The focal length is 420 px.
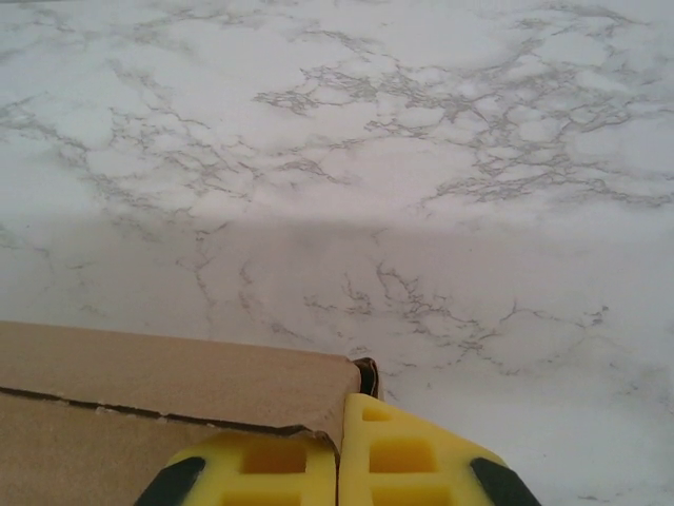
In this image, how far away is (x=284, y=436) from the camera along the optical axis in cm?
7.0

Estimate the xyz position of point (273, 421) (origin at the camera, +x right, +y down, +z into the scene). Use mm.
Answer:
(-11, 30, 74)

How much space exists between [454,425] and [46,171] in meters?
0.417

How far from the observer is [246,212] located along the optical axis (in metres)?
0.334

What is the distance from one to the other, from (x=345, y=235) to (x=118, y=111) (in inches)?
11.11

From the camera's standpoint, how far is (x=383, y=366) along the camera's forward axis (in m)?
0.264

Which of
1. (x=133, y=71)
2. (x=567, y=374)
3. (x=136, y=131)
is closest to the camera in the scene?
(x=567, y=374)

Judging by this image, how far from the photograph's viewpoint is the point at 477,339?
26.2 cm

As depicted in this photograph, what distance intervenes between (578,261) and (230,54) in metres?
0.379

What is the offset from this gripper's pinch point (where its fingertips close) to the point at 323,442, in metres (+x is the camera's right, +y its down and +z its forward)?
(-0.003, -0.005, -0.025)

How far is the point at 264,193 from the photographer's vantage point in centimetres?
34.0

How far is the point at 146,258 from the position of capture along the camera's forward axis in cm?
32.9

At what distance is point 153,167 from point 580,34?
1.317 ft

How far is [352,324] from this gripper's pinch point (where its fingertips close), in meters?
0.187

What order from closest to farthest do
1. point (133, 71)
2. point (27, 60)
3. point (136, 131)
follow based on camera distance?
1. point (136, 131)
2. point (133, 71)
3. point (27, 60)

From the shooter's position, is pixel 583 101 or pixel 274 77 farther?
pixel 274 77

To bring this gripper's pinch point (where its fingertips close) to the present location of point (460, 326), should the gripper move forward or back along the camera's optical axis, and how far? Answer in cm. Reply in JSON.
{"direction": "forward", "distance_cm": 17.5}

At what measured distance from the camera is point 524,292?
0.890 feet

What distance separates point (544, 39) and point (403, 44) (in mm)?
126

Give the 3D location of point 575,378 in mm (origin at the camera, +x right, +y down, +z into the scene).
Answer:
(142, 73, 244)

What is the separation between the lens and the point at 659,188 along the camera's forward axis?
11.40 inches

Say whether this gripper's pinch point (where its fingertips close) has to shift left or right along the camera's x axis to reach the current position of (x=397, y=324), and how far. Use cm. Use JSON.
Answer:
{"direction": "right", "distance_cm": 4.0}

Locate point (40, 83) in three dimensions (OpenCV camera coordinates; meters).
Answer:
(-0.329, -0.192, 0.456)

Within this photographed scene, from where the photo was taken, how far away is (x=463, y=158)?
326 millimetres

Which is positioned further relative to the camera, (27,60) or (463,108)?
(27,60)

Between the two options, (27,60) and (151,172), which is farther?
(27,60)

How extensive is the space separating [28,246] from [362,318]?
0.972 ft
